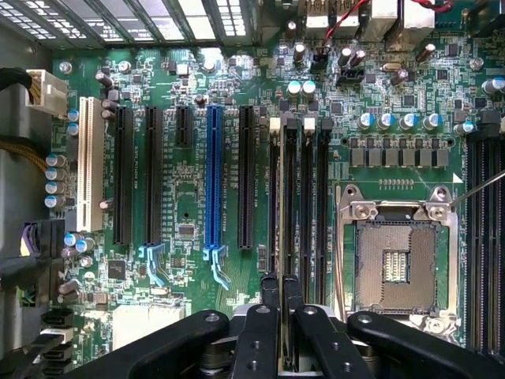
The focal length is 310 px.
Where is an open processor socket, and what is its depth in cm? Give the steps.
Pixel: (394, 264)
Edge pixels: (336, 262), (457, 262)
Size in pixels = 457 - 336 = 121 px
Actual size ≈ 7.5 cm
Depth = focal length * actual size / size in pixels = 310 * 7.5 / 121 = 19.2 cm
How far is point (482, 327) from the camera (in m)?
0.190
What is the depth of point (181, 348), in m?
0.089
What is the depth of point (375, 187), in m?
0.197
